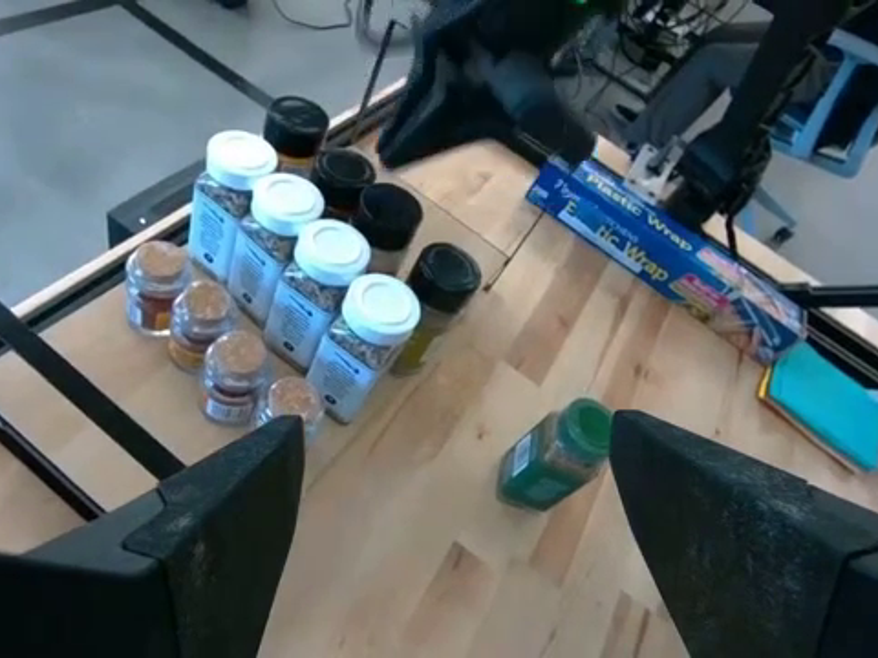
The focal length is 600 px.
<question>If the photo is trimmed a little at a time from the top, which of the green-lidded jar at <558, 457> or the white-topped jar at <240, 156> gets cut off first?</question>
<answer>the white-topped jar</answer>
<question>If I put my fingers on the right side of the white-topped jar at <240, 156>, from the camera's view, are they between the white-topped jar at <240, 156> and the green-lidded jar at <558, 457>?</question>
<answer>yes</answer>
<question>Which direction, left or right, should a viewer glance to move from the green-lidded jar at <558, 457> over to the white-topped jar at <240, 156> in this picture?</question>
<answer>left</answer>
